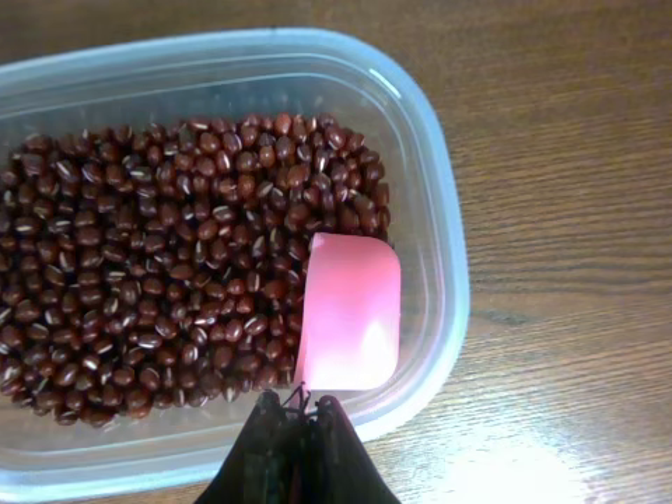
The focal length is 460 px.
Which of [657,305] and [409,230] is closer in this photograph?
[409,230]

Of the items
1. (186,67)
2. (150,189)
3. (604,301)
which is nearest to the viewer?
(186,67)

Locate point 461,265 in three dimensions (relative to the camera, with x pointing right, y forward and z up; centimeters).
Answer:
(3.4, 12.6, -0.4)

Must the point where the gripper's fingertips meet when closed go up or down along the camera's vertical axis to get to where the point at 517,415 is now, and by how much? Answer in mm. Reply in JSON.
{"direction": "down", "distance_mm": 37}

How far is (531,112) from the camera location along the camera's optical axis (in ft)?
0.686

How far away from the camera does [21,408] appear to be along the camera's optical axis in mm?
134

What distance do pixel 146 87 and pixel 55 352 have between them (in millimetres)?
86

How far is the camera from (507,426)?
20.5cm

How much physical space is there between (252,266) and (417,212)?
2.17 inches

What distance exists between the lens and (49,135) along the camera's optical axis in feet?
0.438

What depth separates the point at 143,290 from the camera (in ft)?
0.473

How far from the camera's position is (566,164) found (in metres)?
0.210

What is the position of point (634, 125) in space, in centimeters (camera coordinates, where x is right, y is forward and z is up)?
(13.6, 21.5, 5.8)

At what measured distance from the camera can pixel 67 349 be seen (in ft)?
0.454

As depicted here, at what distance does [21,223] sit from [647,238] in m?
0.251

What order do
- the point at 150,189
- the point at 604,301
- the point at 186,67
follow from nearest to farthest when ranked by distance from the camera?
the point at 186,67 < the point at 150,189 < the point at 604,301

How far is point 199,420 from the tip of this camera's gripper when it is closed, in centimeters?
6.5

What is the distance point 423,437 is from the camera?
201 millimetres

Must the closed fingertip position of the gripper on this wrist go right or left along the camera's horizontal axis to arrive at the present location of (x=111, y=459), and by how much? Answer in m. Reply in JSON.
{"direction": "left", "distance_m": 0.057}

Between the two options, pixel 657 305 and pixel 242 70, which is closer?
pixel 242 70

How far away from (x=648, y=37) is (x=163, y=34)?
0.720 ft

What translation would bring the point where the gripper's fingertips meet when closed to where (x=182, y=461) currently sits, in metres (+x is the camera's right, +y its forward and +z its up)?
(-0.036, 0.028, -0.023)

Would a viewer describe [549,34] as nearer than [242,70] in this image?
No

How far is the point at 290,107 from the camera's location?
0.145m

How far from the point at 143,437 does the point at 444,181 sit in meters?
0.118

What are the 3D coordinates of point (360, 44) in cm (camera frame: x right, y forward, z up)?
(0.6, 12.4, 5.7)

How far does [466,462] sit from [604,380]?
72 mm
